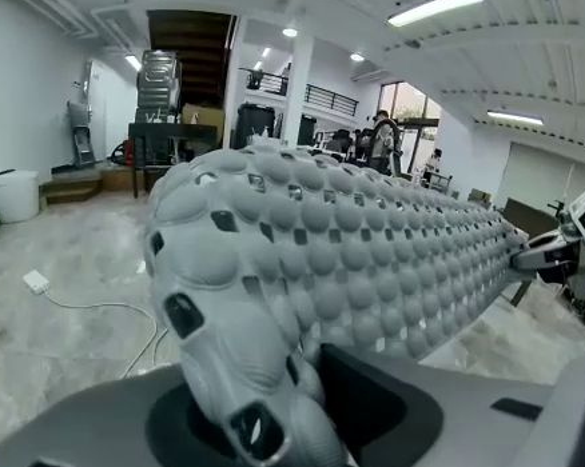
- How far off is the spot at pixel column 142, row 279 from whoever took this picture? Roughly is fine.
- About 83 centimeters.
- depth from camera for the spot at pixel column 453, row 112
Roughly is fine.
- About 390 centimeters.
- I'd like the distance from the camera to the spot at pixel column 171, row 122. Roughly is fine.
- About 217 centimeters.
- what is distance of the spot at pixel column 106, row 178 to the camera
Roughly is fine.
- About 213 centimeters.
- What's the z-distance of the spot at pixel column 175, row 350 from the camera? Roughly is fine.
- About 54 centimeters.
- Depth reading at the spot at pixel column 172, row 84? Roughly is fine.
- About 224 centimeters.
